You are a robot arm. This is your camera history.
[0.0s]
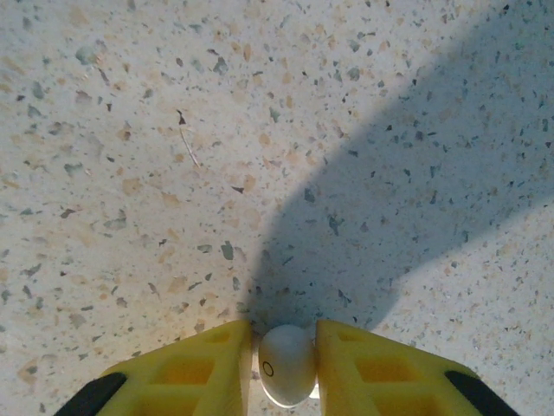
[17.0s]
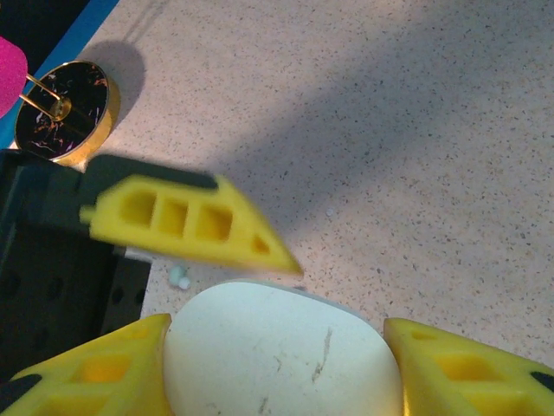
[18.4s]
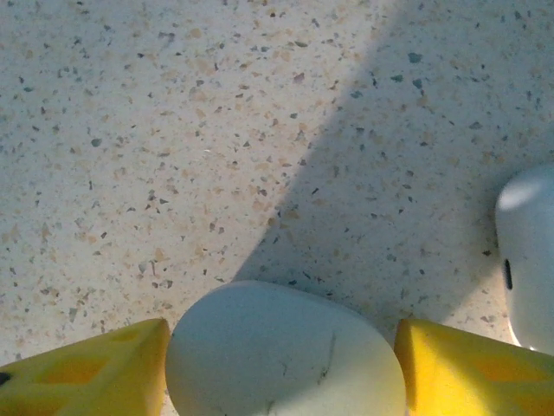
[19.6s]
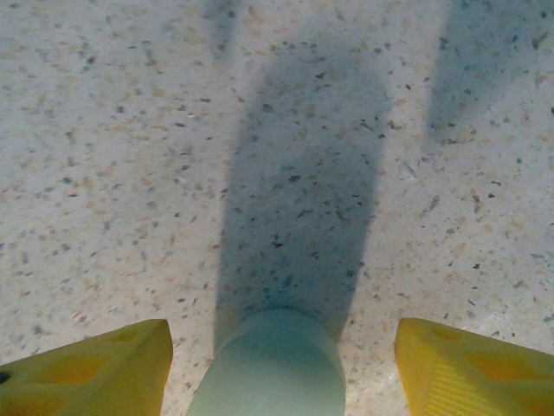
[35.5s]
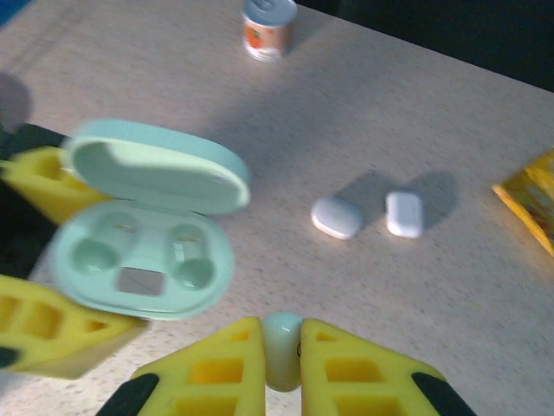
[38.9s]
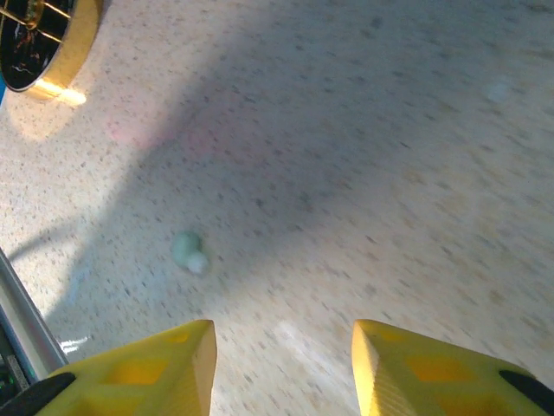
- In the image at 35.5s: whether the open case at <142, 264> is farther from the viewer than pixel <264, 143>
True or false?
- false
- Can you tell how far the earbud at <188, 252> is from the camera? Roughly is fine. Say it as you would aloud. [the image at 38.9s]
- nineteen centimetres
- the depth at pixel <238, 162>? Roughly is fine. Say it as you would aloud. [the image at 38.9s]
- twenty centimetres
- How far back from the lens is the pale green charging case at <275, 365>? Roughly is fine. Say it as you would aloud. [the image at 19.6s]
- nine centimetres
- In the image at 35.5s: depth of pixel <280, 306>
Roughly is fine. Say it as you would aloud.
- thirty-eight centimetres
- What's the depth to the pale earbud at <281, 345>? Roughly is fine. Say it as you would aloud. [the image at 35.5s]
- eight centimetres
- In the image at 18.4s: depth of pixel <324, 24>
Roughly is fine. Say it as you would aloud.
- eleven centimetres
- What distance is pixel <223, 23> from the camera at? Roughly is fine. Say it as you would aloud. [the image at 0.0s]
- eight centimetres
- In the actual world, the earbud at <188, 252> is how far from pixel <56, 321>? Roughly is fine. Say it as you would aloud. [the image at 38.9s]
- seventeen centimetres
